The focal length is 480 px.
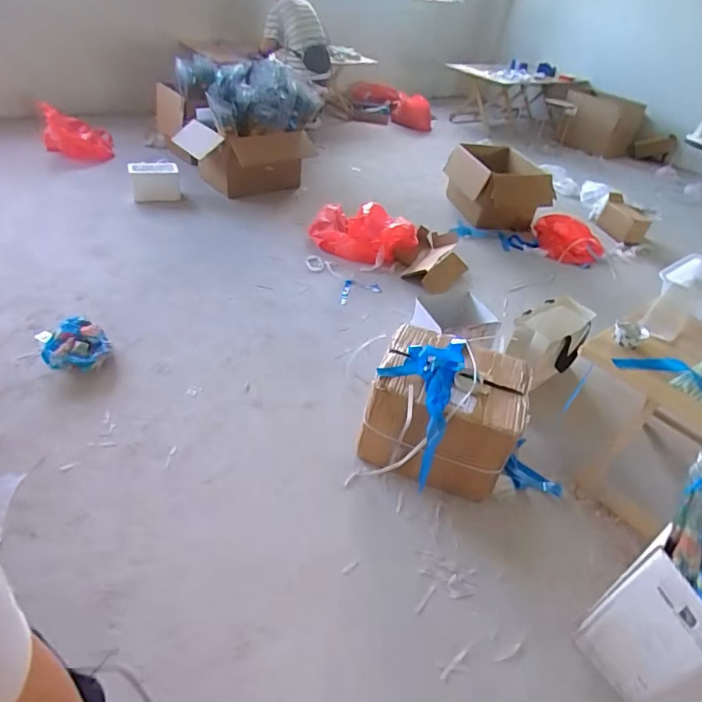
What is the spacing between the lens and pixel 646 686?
3.254 feet

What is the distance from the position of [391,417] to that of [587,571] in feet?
2.208

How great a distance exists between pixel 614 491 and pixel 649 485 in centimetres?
9.6

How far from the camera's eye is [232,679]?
103.1 centimetres

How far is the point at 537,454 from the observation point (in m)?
1.617

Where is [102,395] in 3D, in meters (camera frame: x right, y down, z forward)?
(-0.817, 0.145, 1.588)

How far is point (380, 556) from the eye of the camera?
1.266 m

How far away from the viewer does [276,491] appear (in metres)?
1.380

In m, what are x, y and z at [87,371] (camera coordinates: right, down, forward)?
(-0.891, 0.070, 1.634)

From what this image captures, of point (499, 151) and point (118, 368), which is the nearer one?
point (118, 368)

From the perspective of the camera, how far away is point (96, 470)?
1.366 meters

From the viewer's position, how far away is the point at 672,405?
1491 millimetres

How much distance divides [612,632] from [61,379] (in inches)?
67.51

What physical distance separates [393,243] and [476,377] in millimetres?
1251

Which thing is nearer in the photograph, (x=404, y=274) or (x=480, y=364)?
(x=480, y=364)

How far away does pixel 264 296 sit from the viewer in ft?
6.917

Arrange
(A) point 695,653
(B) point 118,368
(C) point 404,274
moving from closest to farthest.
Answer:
(A) point 695,653 → (B) point 118,368 → (C) point 404,274

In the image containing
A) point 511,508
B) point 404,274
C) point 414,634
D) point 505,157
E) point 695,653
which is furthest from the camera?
point 505,157

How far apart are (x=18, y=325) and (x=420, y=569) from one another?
5.380 ft

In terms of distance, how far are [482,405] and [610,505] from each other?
0.539 metres

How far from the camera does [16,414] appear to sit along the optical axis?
149.8cm

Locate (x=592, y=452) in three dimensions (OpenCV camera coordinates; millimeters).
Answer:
(784, 330, 1567)

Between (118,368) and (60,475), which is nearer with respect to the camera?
(60,475)
